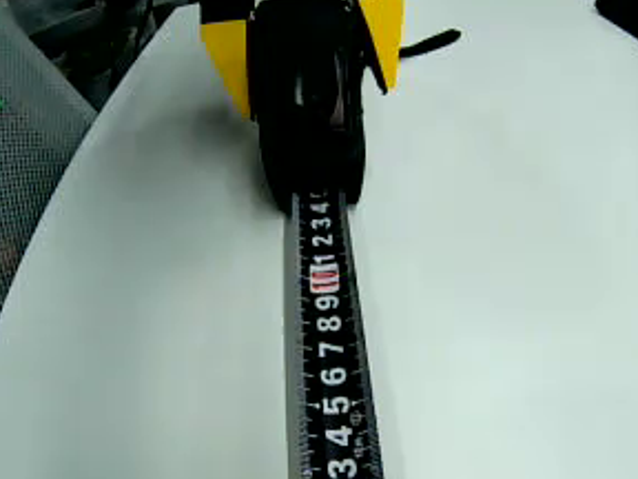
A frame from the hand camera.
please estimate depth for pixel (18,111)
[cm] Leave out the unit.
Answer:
28.5
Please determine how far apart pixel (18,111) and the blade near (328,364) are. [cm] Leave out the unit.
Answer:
29.7
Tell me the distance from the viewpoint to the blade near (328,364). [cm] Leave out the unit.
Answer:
14.5
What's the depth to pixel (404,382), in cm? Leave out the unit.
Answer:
14.6
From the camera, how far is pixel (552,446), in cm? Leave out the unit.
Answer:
12.4
